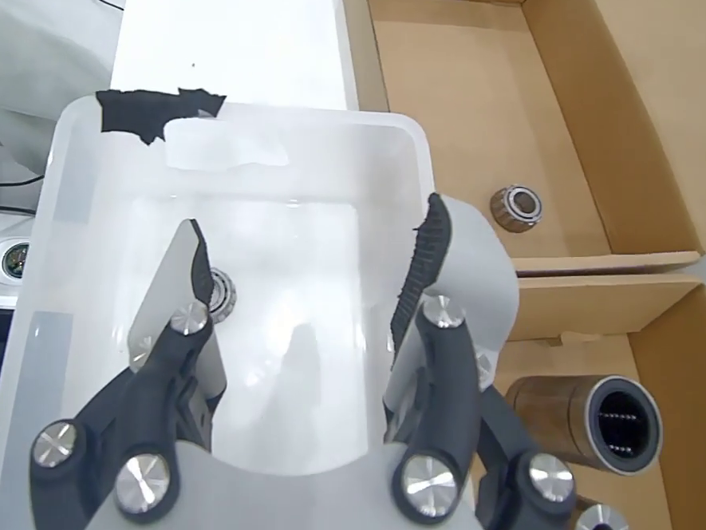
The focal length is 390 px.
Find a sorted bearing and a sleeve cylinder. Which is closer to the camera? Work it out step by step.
Sorted bearing: at (516, 207), depth ~ 29.4 cm
Sleeve cylinder: at (582, 424), depth ~ 19.0 cm
Depths: 19.0 < 29.4
Closer: sleeve cylinder
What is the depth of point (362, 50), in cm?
31.3
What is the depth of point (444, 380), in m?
0.073
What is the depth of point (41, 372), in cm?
16.5
